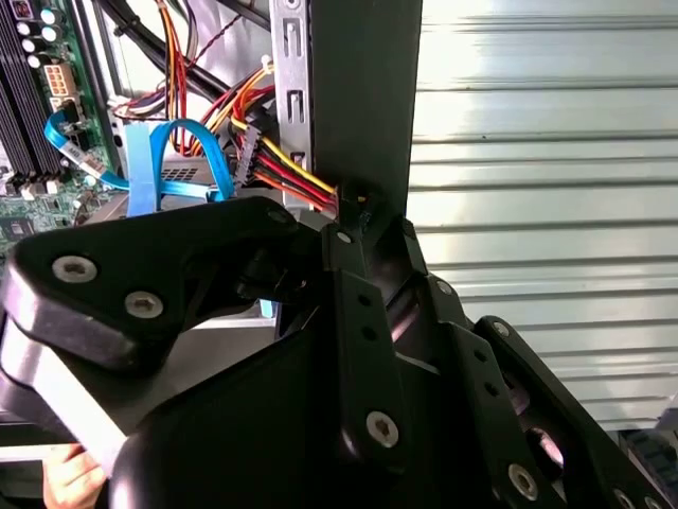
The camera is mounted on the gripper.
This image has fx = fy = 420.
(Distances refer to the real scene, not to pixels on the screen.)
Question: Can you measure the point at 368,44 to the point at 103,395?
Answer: About 122 millimetres

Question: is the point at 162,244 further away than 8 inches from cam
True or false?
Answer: False

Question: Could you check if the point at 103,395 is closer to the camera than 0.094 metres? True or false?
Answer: True

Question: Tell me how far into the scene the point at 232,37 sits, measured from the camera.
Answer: About 280 millimetres

